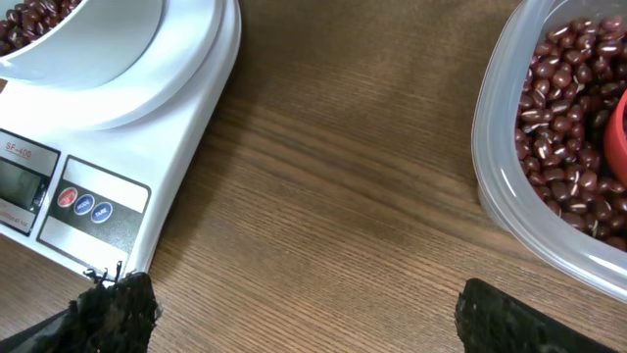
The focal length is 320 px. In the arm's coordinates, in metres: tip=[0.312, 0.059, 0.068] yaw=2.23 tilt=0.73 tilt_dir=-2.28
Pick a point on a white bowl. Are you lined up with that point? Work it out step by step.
White bowl: at (92, 47)
Spot straight below the gripper: (336, 281)
Gap right in the picture ~ -0.106 m
Gap up in the picture ~ 0.106 m
Picture right, in the arm's axes = (cos(yaw), sin(yaw)) = (cos(2.23), sin(2.23)) = (-0.612, 0.790)
Picture up, in the arm's axes = (-sin(yaw), cos(yaw)) = (-0.790, -0.612)
Move = gap right * picture right + gap up * picture up = -0.106 * (-0.612, 0.790) + 0.106 * (-0.790, -0.612) = (-0.019, -0.149) m
New position = tip + move = (0.312, 0.059) + (-0.019, -0.149) = (0.293, -0.090) m
Distance to move = sqrt((-0.019)**2 + (-0.149)**2) = 0.150 m
Lined up (within 0.02 m)? 0.150 >= 0.02, so no
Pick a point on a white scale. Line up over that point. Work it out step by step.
White scale: at (99, 143)
Spot straight below the gripper: (336, 281)
Gap right in the picture ~ -0.140 m
Gap up in the picture ~ 0.078 m
Picture right, in the arm's axes = (cos(yaw), sin(yaw)) = (cos(2.23), sin(2.23)) = (-0.612, 0.790)
Picture up, in the arm's axes = (-sin(yaw), cos(yaw)) = (-0.790, -0.612)
Move = gap right * picture right + gap up * picture up = -0.140 * (-0.612, 0.790) + 0.078 * (-0.790, -0.612) = (0.024, -0.158) m
New position = tip + move = (0.312, 0.059) + (0.024, -0.158) = (0.336, -0.099) m
Distance to move = sqrt(0.024**2 + (-0.158)**2) = 0.160 m
Lined up to begin with (within 0.02 m)? 0.160 >= 0.02, so no
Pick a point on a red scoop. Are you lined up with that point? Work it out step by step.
Red scoop: at (614, 140)
Spot straight below the gripper: (336, 281)
Gap right in the picture ~ 0.107 m
Gap up in the picture ~ 0.052 m
Picture right, in the arm's axes = (cos(yaw), sin(yaw)) = (cos(2.23), sin(2.23)) = (-0.612, 0.790)
Picture up, in the arm's axes = (-sin(yaw), cos(yaw)) = (-0.790, -0.612)
Move = gap right * picture right + gap up * picture up = 0.107 * (-0.612, 0.790) + 0.052 * (-0.790, -0.612) = (-0.107, 0.053) m
New position = tip + move = (0.312, 0.059) + (-0.107, 0.053) = (0.205, 0.112) m
Distance to move = sqrt((-0.107)**2 + 0.053**2) = 0.119 m
Lined up (within 0.02 m)? 0.119 >= 0.02, so no
